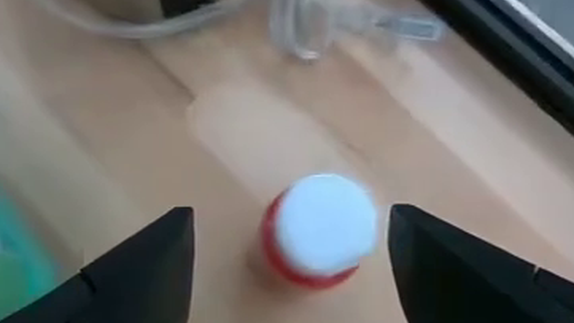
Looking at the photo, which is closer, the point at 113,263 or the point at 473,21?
the point at 113,263

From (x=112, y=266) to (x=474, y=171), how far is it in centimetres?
21.7

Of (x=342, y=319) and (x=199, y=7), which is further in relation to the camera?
(x=199, y=7)

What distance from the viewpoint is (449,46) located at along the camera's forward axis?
275 millimetres

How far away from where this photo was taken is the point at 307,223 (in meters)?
0.139

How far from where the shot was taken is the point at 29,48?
25.0 cm

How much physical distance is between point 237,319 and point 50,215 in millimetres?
97

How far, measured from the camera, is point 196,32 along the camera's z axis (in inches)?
10.31

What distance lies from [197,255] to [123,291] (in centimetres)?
16.7

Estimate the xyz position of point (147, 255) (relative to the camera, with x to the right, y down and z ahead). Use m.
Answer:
(-0.022, 0.014, 0.078)

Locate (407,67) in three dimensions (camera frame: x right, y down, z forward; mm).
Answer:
(62, -49, 270)

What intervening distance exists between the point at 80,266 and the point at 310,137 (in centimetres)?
12.2

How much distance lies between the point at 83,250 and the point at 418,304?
175 millimetres

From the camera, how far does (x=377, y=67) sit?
26.7 cm

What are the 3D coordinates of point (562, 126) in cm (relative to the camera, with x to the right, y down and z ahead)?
(13.9, -1.8, 26.9)

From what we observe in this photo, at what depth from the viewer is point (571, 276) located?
0.247 meters

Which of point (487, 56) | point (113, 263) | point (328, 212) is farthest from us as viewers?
point (487, 56)

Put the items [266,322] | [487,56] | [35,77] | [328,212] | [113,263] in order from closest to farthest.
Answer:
1. [113,263]
2. [328,212]
3. [266,322]
4. [35,77]
5. [487,56]

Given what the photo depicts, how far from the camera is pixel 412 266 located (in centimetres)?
9.6

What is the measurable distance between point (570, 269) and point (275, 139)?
0.492 feet

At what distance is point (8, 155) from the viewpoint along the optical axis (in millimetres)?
234

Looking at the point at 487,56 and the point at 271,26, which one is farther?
the point at 487,56

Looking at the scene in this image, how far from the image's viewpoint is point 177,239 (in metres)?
0.086
